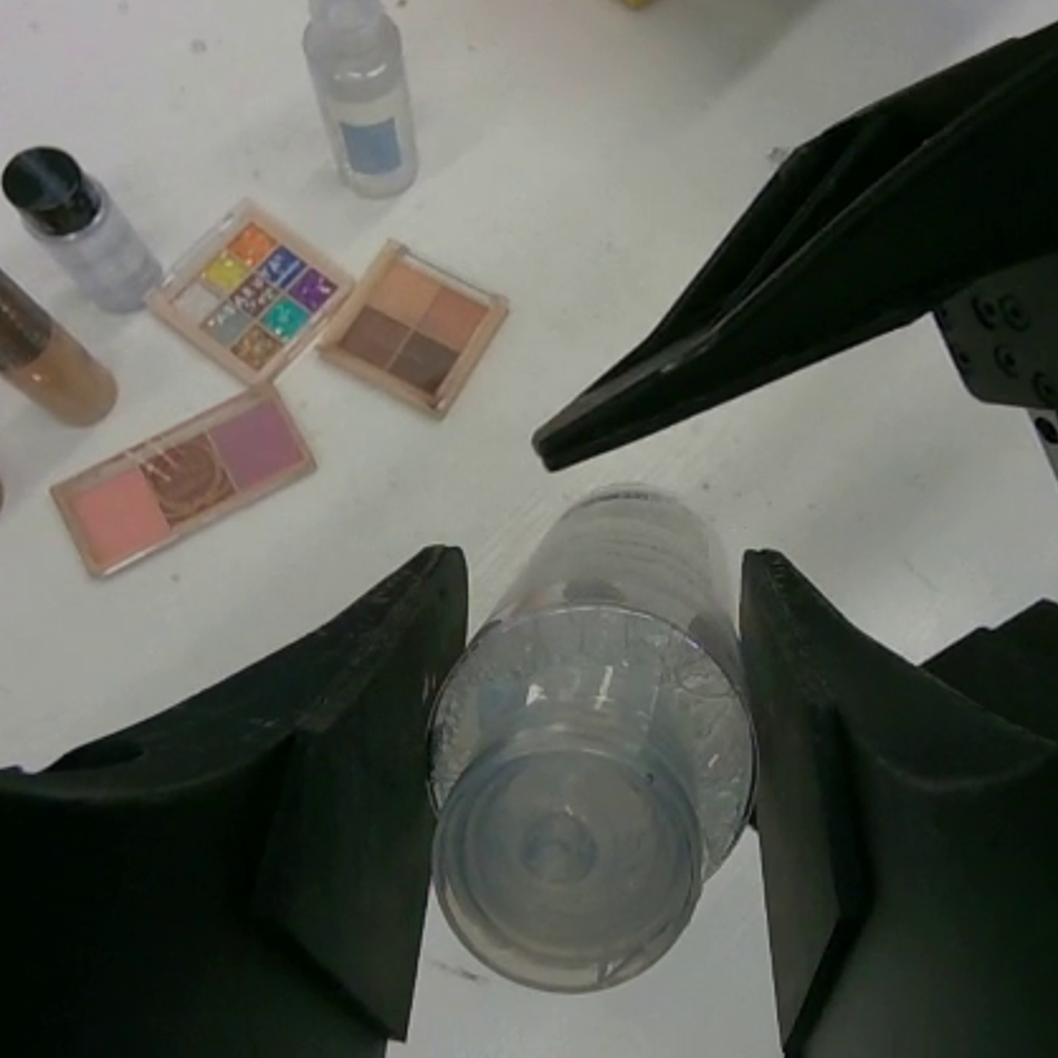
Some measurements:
Horizontally in the camera view, the space between the brown palette located at (413, 330) and the multicoloured palette located at (251, 292) lies on which side of the multicoloured palette located at (251, 292), right or left?
Right
Is the multicoloured palette located at (251, 292) the wrong answer to 'which is more to the left in this image, the multicoloured palette located at (251, 292) or the brown palette located at (413, 330)?'
No
